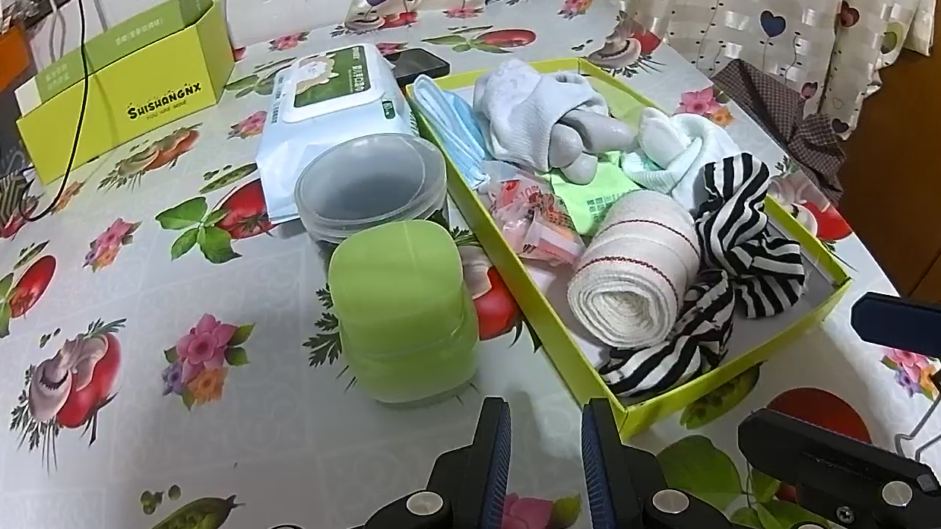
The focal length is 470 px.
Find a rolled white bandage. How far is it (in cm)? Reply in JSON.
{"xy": [636, 270], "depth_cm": 17.0}
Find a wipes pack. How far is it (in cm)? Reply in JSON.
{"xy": [332, 104], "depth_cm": 23.1}
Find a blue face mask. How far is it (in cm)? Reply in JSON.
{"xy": [453, 126], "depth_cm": 27.1}
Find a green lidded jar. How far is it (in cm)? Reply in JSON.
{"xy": [403, 308], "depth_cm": 14.6}
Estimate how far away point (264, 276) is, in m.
0.23
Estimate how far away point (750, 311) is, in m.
0.22
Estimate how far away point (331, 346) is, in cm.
20.2
